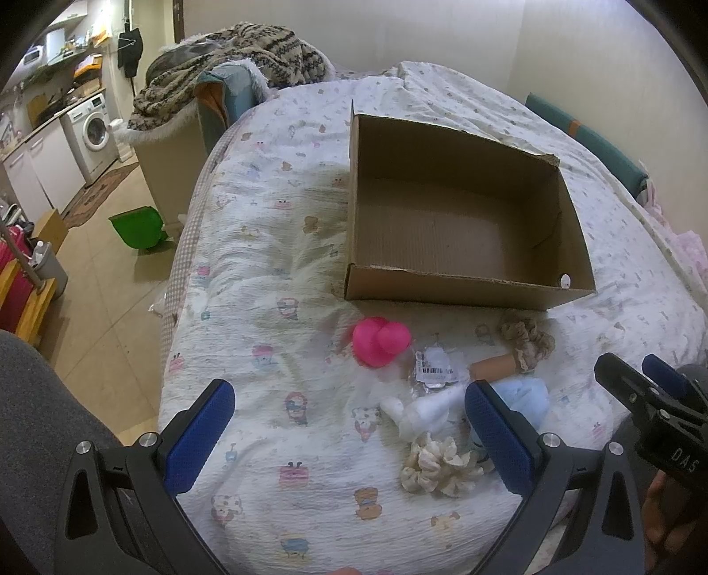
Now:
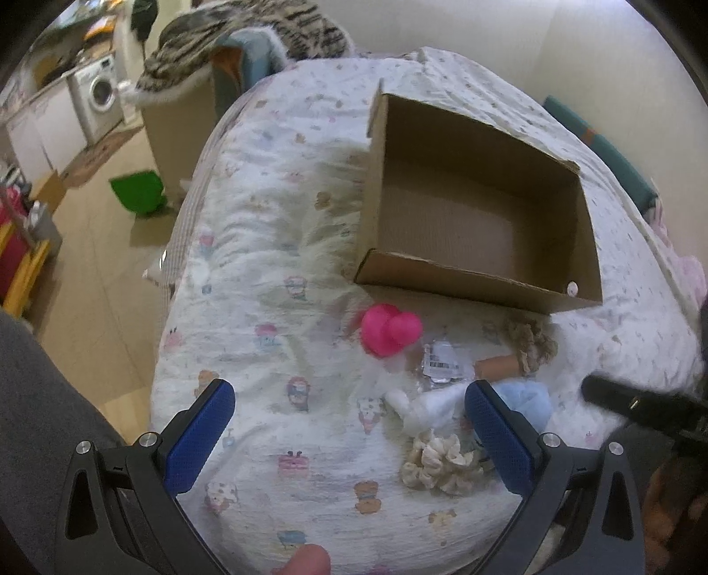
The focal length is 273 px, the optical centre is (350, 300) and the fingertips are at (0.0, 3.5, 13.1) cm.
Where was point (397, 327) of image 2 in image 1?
[386, 337]
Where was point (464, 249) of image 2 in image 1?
[451, 256]
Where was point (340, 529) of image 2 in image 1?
[341, 536]
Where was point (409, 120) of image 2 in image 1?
[384, 137]
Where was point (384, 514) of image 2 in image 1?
[384, 519]
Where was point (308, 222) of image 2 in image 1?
[297, 246]
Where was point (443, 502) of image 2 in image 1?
[444, 505]
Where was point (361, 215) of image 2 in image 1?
[346, 234]
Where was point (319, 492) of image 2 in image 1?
[319, 500]
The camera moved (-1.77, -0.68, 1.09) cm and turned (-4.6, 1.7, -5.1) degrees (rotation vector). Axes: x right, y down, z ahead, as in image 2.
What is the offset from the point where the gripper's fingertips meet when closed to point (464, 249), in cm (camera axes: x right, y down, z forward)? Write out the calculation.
In image 1: (451, 256)
Lens distortion: too large to triangulate
Estimated depth ≈ 30.6 cm
Right of the camera ≈ 13.8 cm
Down from the camera ≈ -6.2 cm
From the fingertips = (right, down, depth) − fingertips = (13.8, -6.2, 30.6) − (0.0, 3.5, 13.1) = (13.8, -9.7, 17.5) cm
Would closing now pinch that exact spot? no
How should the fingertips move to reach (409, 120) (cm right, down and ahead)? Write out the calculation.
In image 1: (384, 137)
Lens distortion: too large to triangulate
Estimated depth ≈ 24.7 cm
Right of the camera ≈ 6.5 cm
Down from the camera ≈ -19.8 cm
From the fingertips = (right, down, depth) − fingertips = (6.5, -19.8, 24.7) − (0.0, 3.5, 13.1) = (6.5, -23.3, 11.6) cm
Would closing now pinch that exact spot? no
